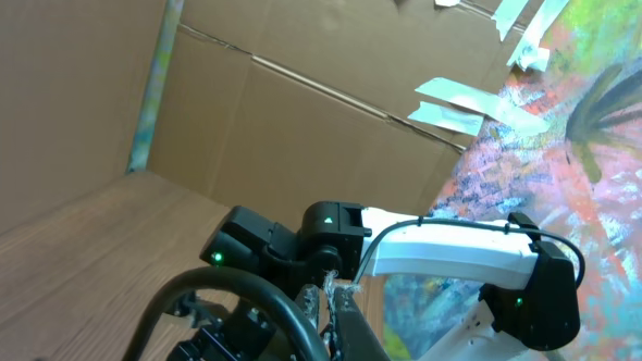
which farther the point at (226, 1) vs the point at (45, 234): The point at (226, 1)
lens-to-point at (291, 62) distance: 35.4 in
range the point at (137, 223) to the point at (584, 285): 47.4 in
depth difference (the point at (470, 139) farther than the point at (33, 353)): 13.8 in
the point at (137, 223) depth value: 33.8 in
distance the point at (470, 139) to the point at (45, 234): 38.4 in
the point at (584, 285) camera range: 38.1 in
